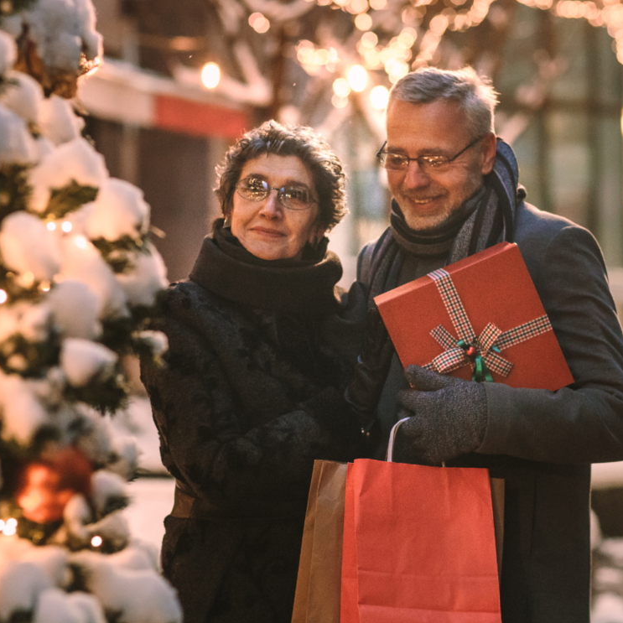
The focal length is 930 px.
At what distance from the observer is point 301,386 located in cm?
220

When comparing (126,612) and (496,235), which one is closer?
(126,612)

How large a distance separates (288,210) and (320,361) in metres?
0.38

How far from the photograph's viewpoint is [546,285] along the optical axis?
2.19m

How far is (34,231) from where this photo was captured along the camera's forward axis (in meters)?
1.35

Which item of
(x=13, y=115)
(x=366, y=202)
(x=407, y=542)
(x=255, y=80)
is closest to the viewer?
(x=13, y=115)

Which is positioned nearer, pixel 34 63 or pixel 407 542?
pixel 34 63

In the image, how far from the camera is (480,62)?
11.3 metres

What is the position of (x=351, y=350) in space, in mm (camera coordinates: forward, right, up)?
(2351, 102, -100)

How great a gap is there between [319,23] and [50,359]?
22.4ft

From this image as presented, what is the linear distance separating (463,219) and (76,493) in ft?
4.05

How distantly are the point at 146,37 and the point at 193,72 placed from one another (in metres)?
1.27

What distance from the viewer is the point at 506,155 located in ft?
7.71

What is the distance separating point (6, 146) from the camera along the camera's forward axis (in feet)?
4.33

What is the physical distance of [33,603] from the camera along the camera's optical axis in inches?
51.2

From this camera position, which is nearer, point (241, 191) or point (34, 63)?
point (34, 63)

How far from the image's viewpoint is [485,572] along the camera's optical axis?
1.92 meters

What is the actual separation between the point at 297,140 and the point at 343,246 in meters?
8.79

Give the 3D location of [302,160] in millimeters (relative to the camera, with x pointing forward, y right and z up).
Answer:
(2315, -23, 378)

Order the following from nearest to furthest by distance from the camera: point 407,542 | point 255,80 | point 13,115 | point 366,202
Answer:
point 13,115, point 407,542, point 255,80, point 366,202

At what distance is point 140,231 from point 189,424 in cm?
69

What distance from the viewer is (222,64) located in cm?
1172

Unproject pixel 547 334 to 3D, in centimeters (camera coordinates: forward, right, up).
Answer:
(207, 53, -5)
